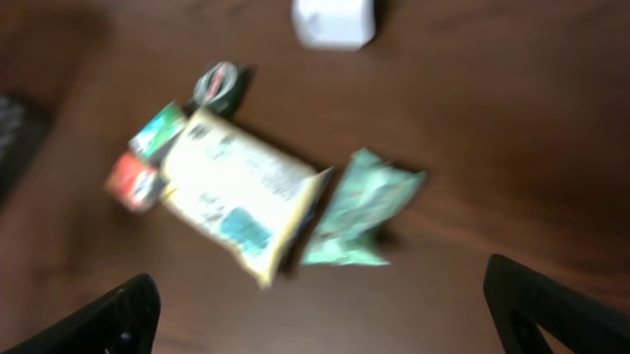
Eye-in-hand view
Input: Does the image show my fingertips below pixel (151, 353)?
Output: No.
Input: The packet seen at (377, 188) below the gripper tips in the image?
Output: No.
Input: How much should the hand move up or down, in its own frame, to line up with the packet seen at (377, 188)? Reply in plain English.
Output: The TCP, moving up or down in the gripper's own frame to center on the packet seen at (377, 188), needs to go 6.0cm down.
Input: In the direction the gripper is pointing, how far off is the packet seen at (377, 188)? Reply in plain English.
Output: The approach-axis offset between the TCP and the packet seen at (377, 188) is 18.9cm.
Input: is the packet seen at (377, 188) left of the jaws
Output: no
